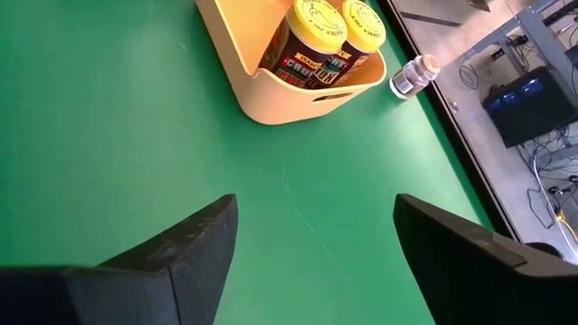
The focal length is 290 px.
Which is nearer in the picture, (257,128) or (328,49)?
(328,49)

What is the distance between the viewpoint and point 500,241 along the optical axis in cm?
6.8

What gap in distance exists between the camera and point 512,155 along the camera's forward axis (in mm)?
2347

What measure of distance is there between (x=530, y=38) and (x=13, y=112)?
10.412 ft

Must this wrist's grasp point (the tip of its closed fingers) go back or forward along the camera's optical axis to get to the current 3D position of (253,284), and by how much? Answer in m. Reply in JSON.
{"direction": "forward", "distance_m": 0.121}

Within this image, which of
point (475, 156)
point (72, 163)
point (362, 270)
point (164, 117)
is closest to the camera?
point (72, 163)

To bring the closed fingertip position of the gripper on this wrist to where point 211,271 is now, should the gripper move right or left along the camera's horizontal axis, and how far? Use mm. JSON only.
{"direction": "left", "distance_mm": 31}

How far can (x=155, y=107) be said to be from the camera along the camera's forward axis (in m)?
0.25

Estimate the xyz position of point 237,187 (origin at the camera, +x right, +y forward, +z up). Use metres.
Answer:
(-0.044, 0.257, -0.022)

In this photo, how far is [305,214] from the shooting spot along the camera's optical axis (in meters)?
0.28

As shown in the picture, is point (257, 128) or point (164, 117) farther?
point (257, 128)

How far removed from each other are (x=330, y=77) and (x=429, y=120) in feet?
0.79

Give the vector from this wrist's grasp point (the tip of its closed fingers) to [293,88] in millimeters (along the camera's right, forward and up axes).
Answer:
(-6, 111, 74)

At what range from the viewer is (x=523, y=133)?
226.3 centimetres

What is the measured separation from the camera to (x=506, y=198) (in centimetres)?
204.4

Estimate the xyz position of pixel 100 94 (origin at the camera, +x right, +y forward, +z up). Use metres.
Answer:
(-0.151, 0.234, 0.054)

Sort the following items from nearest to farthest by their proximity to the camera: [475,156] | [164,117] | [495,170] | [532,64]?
1. [164,117]
2. [475,156]
3. [495,170]
4. [532,64]

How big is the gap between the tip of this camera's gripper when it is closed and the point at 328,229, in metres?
0.18

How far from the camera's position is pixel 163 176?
0.23 meters

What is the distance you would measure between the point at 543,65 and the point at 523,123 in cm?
54.9

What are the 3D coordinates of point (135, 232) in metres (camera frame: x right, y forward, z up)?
(-0.108, 0.207, -0.050)

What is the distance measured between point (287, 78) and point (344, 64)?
58 millimetres

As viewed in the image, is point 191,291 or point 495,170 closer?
point 191,291

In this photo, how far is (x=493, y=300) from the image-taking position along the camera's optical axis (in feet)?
0.21

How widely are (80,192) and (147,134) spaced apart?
6.5 centimetres

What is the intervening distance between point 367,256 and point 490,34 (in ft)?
10.14

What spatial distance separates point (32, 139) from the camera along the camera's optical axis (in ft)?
0.66
